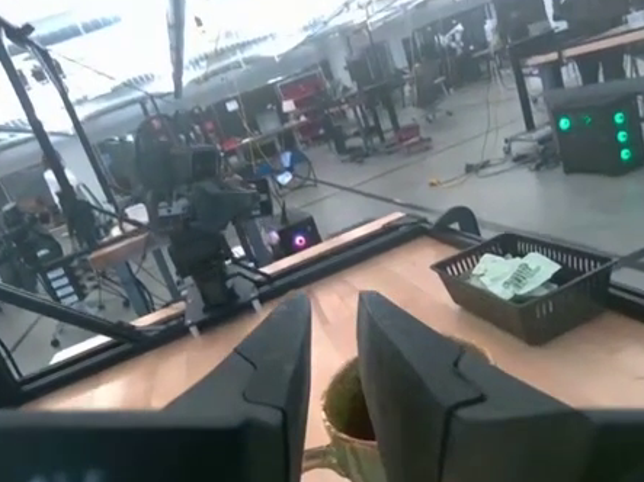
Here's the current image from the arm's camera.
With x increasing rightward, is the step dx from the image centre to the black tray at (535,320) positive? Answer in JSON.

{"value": "yes"}

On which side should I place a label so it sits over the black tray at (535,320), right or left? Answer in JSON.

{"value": "right"}

